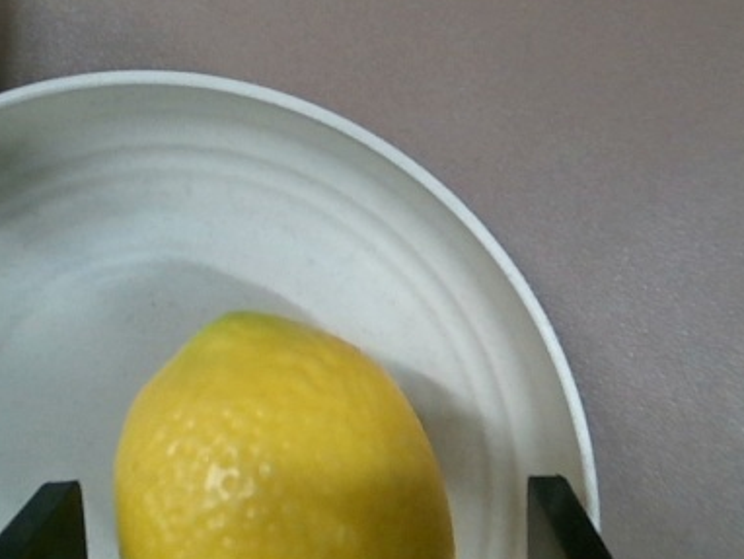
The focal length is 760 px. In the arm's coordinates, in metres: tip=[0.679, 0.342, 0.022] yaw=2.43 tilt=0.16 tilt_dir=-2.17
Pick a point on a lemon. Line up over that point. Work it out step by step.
Lemon: at (285, 521)
Going straight down, the gripper lands at: (307, 489)
Gap right in the picture ≈ 0.000 m
Gap up in the picture ≈ 0.009 m (as if seen from straight overhead; perspective puts the point's pixel below the landing spot)
Picture right, in the arm's axes = (cos(yaw), sin(yaw)) = (cos(2.43), sin(2.43)) = (-0.757, 0.653)
Picture up, in the arm's axes = (-sin(yaw), cos(yaw)) = (-0.653, -0.757)
Move = gap right × picture right + gap up × picture up = 0.000 × (-0.757, 0.653) + 0.009 × (-0.653, -0.757) = (-0.006, -0.007) m
New position = tip + move = (0.679, 0.342) + (-0.006, -0.007) = (0.673, 0.335) m
Distance to move = √((-0.006)² + (-0.007)²) = 0.009 m
Lined up already (within 0.02 m)? 0.009 < 0.02, so yes
